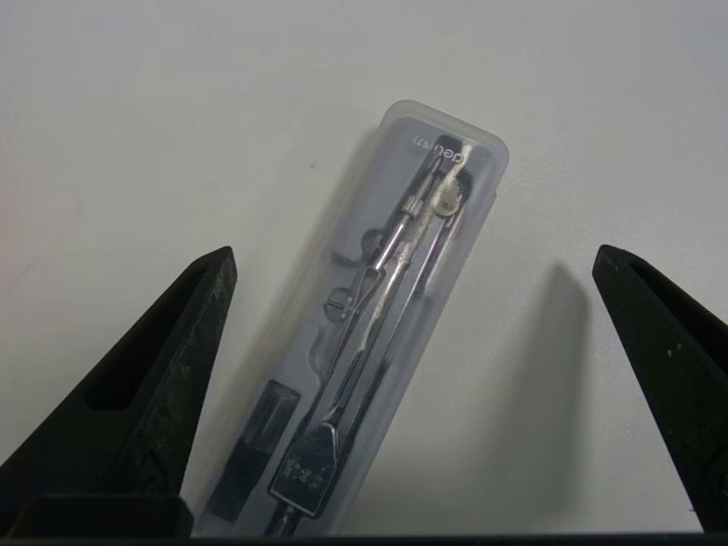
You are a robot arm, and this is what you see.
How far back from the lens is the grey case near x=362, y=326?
Somewhere near 12.8 cm.
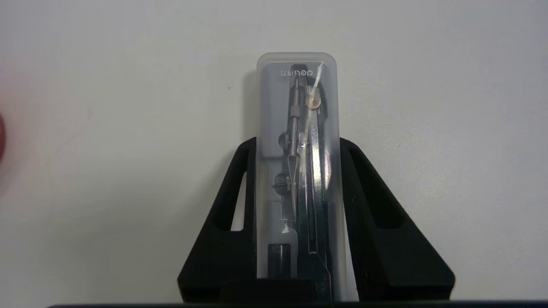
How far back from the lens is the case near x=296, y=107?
Somewhere near 11.7 cm.
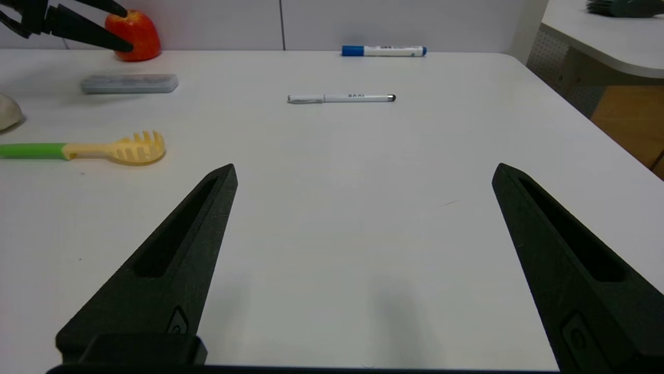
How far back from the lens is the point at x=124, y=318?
Somewhere near 6.3 cm.
